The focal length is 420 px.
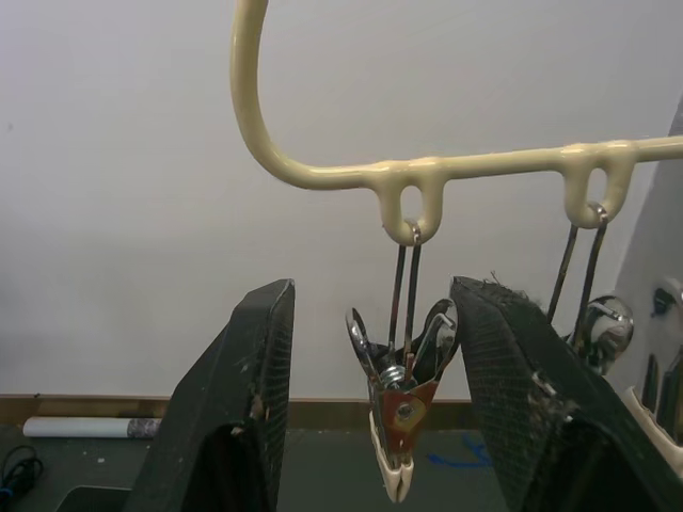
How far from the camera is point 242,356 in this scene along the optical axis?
68 millimetres

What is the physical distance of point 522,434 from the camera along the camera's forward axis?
67 mm

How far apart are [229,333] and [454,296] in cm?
5.6

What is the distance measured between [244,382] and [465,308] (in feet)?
0.176

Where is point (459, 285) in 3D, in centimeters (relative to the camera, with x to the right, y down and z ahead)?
(2.9, 0.8, 10.0)

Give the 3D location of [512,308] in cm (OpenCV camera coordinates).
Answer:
(3.3, 1.1, 7.8)

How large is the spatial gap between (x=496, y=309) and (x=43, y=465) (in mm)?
1165

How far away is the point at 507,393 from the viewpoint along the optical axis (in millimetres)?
72

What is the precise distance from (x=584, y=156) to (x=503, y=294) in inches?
2.67

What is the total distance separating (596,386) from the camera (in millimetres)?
62

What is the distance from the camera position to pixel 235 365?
67mm

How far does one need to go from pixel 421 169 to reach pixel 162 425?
3.28 inches

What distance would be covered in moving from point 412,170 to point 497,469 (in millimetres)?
71

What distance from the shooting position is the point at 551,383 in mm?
62

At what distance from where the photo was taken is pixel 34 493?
87.3cm

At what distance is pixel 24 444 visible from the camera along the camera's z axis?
954mm

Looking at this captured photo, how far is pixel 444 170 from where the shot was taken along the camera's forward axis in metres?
0.115

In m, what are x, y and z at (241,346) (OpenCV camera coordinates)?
(-0.016, 0.016, 0.071)
